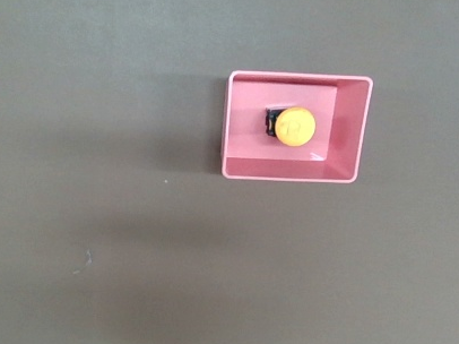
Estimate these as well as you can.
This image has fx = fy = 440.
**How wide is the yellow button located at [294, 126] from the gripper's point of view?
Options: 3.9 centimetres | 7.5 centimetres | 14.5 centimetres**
3.9 centimetres

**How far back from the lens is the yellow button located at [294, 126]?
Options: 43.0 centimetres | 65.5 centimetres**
43.0 centimetres

